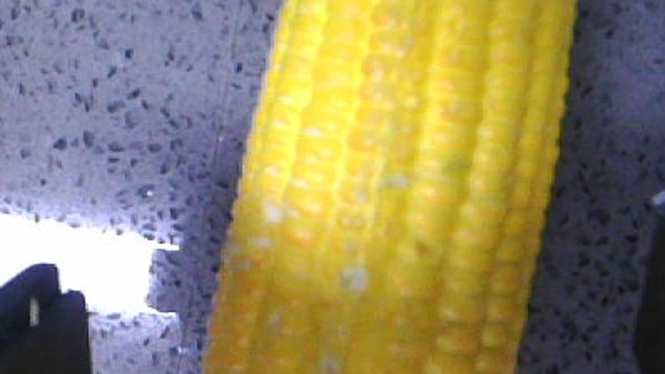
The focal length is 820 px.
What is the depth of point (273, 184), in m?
0.125
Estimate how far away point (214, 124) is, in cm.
16.9
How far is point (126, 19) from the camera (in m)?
0.170
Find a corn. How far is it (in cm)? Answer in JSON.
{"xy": [383, 246], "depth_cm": 12.0}
